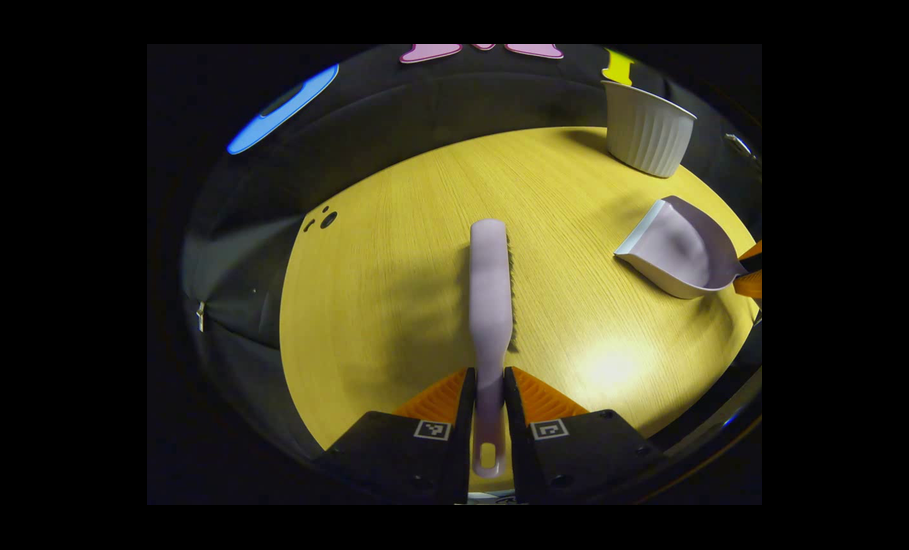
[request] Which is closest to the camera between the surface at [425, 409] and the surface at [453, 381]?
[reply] the surface at [425, 409]
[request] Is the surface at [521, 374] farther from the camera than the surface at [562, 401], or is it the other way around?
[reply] the surface at [521, 374]
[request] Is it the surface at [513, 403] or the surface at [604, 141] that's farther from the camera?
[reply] the surface at [604, 141]
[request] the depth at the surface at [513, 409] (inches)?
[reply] 3.1 inches
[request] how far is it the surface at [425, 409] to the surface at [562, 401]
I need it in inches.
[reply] 2.8 inches
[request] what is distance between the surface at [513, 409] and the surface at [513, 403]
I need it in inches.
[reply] 0.2 inches
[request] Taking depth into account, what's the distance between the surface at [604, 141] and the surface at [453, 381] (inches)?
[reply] 20.3 inches
